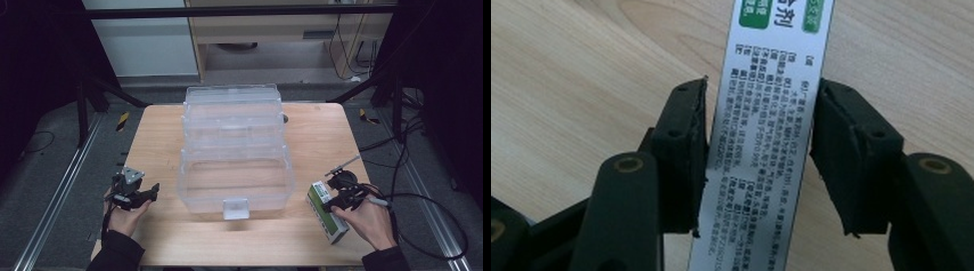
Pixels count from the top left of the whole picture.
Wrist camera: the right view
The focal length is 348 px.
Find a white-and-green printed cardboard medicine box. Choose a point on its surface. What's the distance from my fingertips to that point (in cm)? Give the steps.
Where the fingertips would meet: at (759, 110), depth ~ 11.2 cm
White-and-green printed cardboard medicine box: at (777, 53), depth ~ 8.8 cm
Ahead = object depth - fingertip depth = 8.8 - 11.2 = -2.4 cm
Right of the fingertips ~ 0.3 cm
Down from the fingertips ~ -1.6 cm
Total distance = sqrt(ahead**2 + right**2 + down**2) = sqrt((-2.4)**2 + 0.3**2 + (-1.6)**2) = 2.9 cm
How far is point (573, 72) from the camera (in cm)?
19.6
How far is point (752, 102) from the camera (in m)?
0.090
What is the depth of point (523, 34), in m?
0.198
